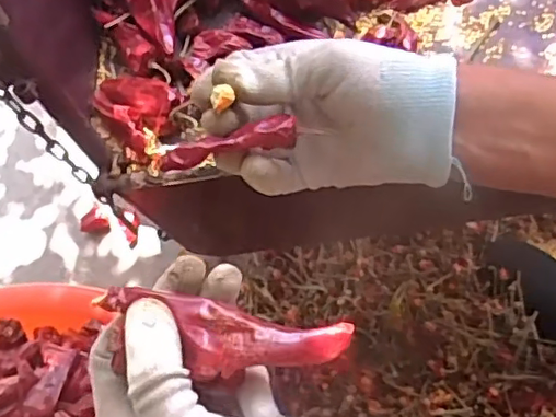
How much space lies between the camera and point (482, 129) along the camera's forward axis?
322 mm

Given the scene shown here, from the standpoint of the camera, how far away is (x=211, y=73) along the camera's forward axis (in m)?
0.323

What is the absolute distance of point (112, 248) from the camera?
95.8 centimetres

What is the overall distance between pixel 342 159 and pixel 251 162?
0.182ft

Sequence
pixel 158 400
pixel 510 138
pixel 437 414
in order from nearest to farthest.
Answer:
pixel 158 400
pixel 510 138
pixel 437 414

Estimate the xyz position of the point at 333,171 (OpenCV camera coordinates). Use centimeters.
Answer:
(3.1, -2.1, 35.6)

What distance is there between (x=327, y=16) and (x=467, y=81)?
0.243m

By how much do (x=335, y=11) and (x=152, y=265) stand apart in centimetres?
52.8

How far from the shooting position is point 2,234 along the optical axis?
3.281 ft

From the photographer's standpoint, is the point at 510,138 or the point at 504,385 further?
the point at 504,385

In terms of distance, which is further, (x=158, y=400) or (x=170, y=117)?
(x=170, y=117)

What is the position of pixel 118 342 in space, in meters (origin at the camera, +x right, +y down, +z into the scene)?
(-0.068, 0.057, 0.283)

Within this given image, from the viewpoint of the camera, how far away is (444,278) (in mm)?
768

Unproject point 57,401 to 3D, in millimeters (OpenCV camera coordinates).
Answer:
(-196, 171, 595)

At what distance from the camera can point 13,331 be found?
2.242 ft

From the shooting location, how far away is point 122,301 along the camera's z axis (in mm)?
292

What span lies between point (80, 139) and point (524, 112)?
32.8 cm

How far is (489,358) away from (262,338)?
1.628 ft

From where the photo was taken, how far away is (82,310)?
0.677m

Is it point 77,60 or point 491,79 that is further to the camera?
point 77,60

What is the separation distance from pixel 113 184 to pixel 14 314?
0.272m

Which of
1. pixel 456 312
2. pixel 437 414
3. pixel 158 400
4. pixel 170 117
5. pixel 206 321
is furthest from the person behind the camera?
pixel 456 312

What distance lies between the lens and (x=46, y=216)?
1.002 meters
